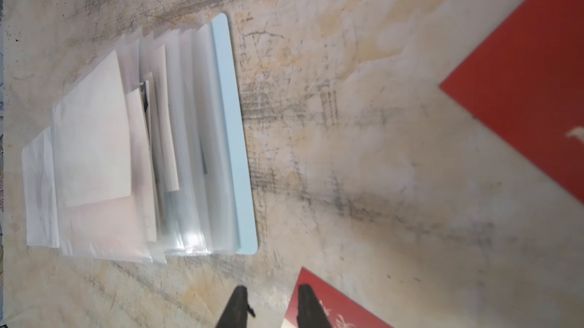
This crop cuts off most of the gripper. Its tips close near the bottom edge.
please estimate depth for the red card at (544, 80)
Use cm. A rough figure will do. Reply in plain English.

I'd say 8 cm.

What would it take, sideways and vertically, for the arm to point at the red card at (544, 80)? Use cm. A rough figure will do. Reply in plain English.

Shift 9 cm to the right and 7 cm up.

